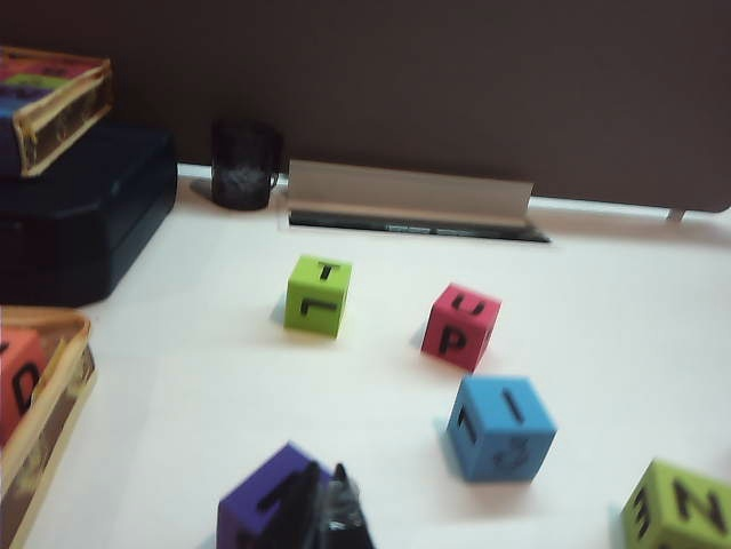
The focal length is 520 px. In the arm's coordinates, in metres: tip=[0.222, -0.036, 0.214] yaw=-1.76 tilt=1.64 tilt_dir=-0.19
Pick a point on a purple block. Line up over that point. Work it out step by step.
Purple block: at (247, 509)
Where the gripper would land: below the picture
Gap right in the picture ≈ -0.037 m
Gap up in the picture ≈ 0.111 m
Picture right, in the arm's axes = (cos(yaw), sin(yaw)) = (cos(-1.76), sin(-1.76)) = (-0.188, -0.982)
Picture up, in the arm's axes = (-sin(yaw), cos(yaw)) = (0.982, -0.188)
Move = gap right * picture right + gap up * picture up = -0.037 * (-0.188, -0.982) + 0.111 * (0.982, -0.188) = (0.116, 0.015) m
Goal = tip + move = (0.222, -0.036) + (0.116, 0.015) = (0.338, -0.021) m
Length of the move = sqrt(0.116^2 + 0.015^2) = 0.117 m
Lined up already (within 0.02 m)? 0.117 >= 0.02, so no
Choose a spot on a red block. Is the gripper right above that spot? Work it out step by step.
Red block: at (463, 317)
Where the gripper would land: below the picture
Gap right in the picture ≈ 0.098 m
Gap up in the picture ≈ 0.312 m
Picture right, in the arm's axes = (cos(yaw), sin(yaw)) = (cos(-1.76), sin(-1.76)) = (-0.188, -0.982)
Picture up, in the arm's axes = (-sin(yaw), cos(yaw)) = (0.982, -0.188)
Move = gap right * picture right + gap up * picture up = 0.098 * (-0.188, -0.982) + 0.312 * (0.982, -0.188) = (0.288, -0.155) m
Goal = tip + move = (0.222, -0.036) + (0.288, -0.155) = (0.510, -0.191) m
Length of the move = sqrt(0.288^2 + (-0.155)^2) = 0.327 m
Lined up (within 0.02 m)? 0.327 >= 0.02, so no
